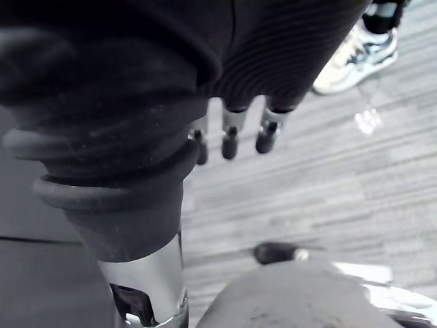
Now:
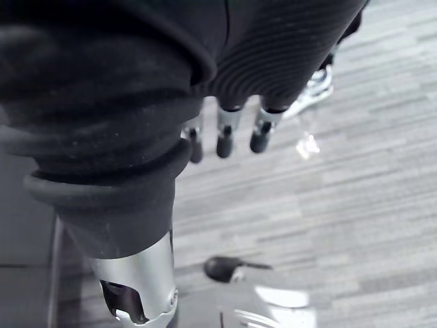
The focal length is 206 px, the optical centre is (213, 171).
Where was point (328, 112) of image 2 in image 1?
[393, 80]
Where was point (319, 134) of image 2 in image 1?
[383, 107]
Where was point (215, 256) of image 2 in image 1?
[265, 242]
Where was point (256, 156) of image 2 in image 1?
[307, 136]
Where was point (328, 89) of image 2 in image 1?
[392, 54]
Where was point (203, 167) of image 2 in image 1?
[245, 151]
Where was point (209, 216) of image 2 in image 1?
[257, 200]
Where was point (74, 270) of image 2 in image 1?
hidden
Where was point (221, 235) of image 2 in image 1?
[272, 220]
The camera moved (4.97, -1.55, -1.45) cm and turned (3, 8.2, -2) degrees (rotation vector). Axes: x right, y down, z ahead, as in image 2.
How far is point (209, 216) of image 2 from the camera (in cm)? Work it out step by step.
In image 1: (257, 200)
Lens distortion: small
Without the rotation = (257, 200) rotated by (-3, -8.2, 2) degrees = (226, 211)
Disparity in x = 226 - 209 = 17 px
Pixels from centre = 226 - 213 = 13 px
Depth = (focal length * move right - pixels from centre * move ahead) / disparity = (206 * 4.97 - 13 * (-1.45)) / 17 = (1023.82 - (-18.85)) / 17 = 1042.67 / 17 = 61.3 cm
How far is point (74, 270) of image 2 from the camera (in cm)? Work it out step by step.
In image 1: hidden, so can't triangulate
Depth by eye ~ 60.5 cm
